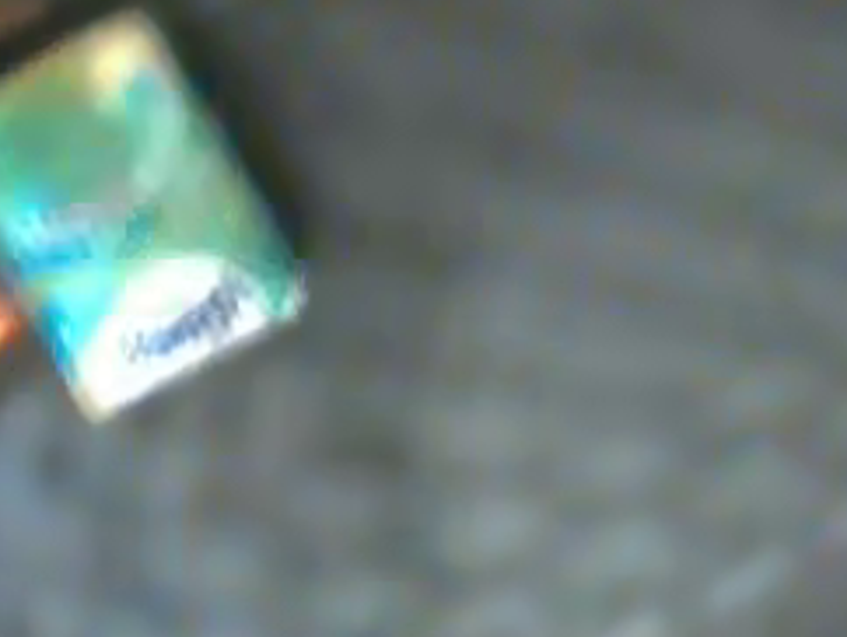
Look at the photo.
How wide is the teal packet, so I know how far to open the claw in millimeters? 55 mm
